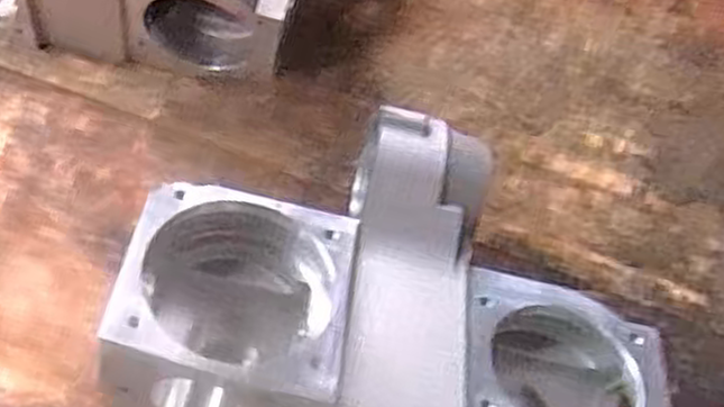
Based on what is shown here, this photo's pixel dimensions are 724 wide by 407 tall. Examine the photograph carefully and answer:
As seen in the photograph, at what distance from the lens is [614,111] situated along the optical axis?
1028mm

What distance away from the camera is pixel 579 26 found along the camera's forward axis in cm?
105.8

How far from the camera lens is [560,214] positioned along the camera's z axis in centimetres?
96.8

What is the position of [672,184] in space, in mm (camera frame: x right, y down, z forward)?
(331, -23, 1002)

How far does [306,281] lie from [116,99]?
1.061ft

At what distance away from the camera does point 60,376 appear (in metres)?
0.779

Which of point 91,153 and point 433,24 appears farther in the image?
point 433,24

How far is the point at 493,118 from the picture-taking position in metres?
1.001

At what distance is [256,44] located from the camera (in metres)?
0.943

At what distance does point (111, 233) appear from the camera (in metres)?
0.859

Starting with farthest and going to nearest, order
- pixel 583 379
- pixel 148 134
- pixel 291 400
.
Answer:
pixel 148 134 → pixel 583 379 → pixel 291 400

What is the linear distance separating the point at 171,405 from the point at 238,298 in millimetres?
138

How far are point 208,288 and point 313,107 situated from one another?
26.5 cm

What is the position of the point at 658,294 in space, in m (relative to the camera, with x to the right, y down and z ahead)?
(0.297, 0.090, 0.950)

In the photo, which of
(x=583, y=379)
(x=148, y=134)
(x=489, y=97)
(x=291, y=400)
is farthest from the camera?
(x=489, y=97)

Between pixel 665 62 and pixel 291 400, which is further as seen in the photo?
pixel 665 62

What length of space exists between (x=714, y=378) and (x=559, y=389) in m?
0.203

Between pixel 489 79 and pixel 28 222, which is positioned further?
pixel 489 79

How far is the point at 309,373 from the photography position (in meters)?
0.661

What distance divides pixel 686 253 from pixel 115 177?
60.9cm

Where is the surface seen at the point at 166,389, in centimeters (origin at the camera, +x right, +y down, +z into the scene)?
(-15.8, 14.9, 67.7)

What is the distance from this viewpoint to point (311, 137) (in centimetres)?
94.9

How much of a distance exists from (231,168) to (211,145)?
0.111 feet
